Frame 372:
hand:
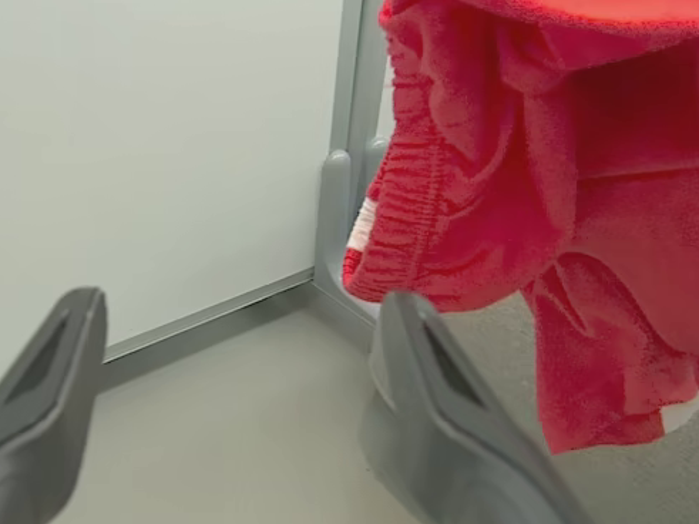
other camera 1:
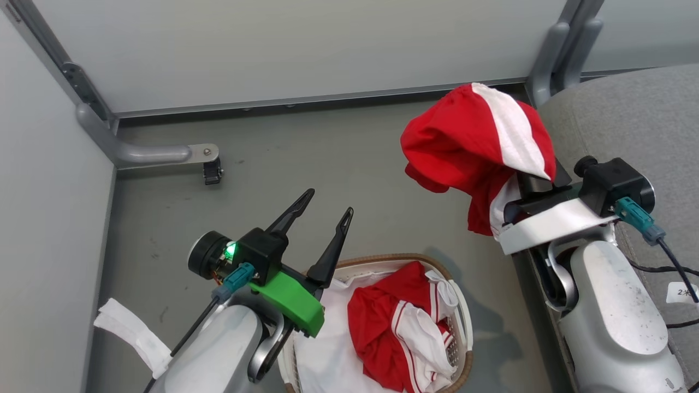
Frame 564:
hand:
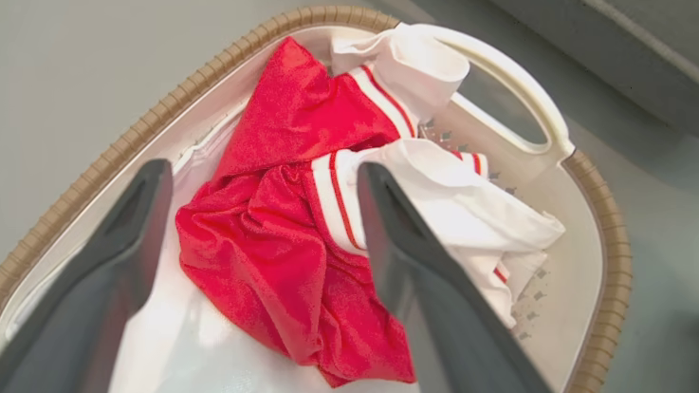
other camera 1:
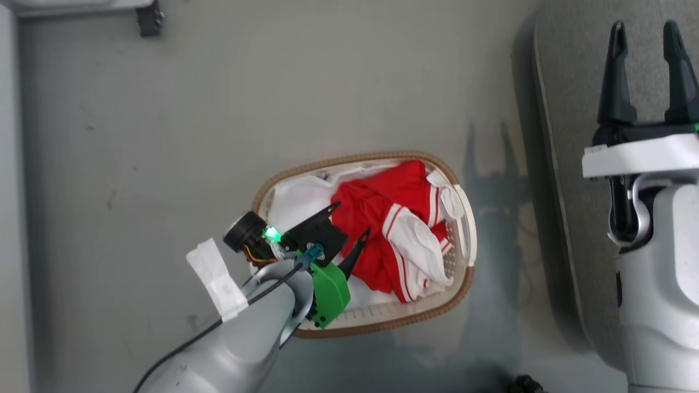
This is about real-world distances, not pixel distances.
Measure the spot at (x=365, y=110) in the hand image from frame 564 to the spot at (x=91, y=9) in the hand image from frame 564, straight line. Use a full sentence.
The spot at (x=91, y=9) in the hand image from frame 564 lies at a distance from the spot at (x=365, y=110) in the hand image from frame 564 of about 28.7 cm.
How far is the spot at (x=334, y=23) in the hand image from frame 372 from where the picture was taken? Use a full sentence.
The z-distance from the camera to the spot at (x=334, y=23) in the hand image from frame 372 is 71.6 cm.
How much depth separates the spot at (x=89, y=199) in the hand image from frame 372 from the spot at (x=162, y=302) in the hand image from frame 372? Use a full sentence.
Behind the spot at (x=89, y=199) in the hand image from frame 372, at a greater camera distance, sits the spot at (x=162, y=302) in the hand image from frame 372, by 11.9 cm.
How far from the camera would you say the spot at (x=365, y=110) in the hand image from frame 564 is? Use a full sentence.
From where the picture was taken, the spot at (x=365, y=110) in the hand image from frame 564 is about 24.7 cm away.
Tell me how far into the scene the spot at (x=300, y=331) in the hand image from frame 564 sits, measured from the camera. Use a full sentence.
Looking through the camera, the spot at (x=300, y=331) in the hand image from frame 564 is about 21.8 cm away.
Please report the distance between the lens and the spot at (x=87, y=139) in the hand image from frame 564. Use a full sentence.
The z-distance from the camera to the spot at (x=87, y=139) in the hand image from frame 564 is 32.7 cm.
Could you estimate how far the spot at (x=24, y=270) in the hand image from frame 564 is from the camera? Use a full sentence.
The spot at (x=24, y=270) in the hand image from frame 564 lies at roughly 18.3 cm from the camera.
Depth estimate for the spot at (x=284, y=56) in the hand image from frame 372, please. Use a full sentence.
Looking through the camera, the spot at (x=284, y=56) in the hand image from frame 372 is about 68.5 cm away.
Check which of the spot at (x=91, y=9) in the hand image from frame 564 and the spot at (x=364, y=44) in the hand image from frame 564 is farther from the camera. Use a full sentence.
Measured from the camera, the farther of the spot at (x=91, y=9) in the hand image from frame 564 and the spot at (x=364, y=44) in the hand image from frame 564 is the spot at (x=91, y=9) in the hand image from frame 564.
